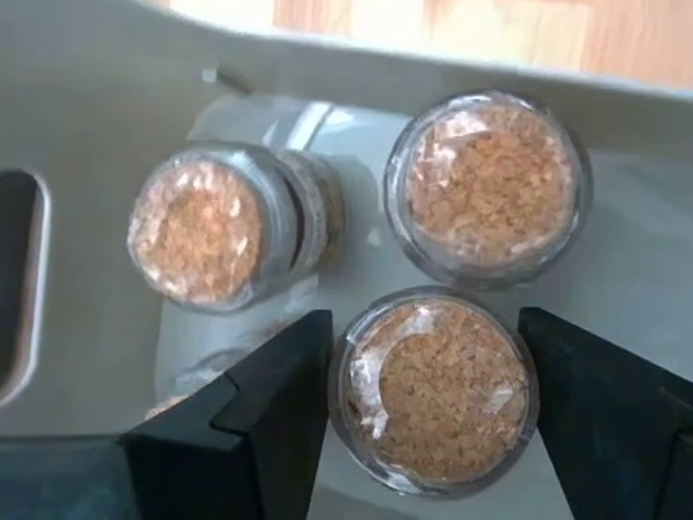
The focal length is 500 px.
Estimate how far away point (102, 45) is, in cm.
11.1
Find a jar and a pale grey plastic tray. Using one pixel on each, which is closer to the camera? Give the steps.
Jar: at (486, 180), depth ≈ 8.9 cm
Pale grey plastic tray: at (56, 92), depth ≈ 11.1 cm
Comparison: 8.9 < 11.1
Closer to the camera: jar
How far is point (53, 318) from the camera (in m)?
0.12
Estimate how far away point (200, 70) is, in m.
0.14
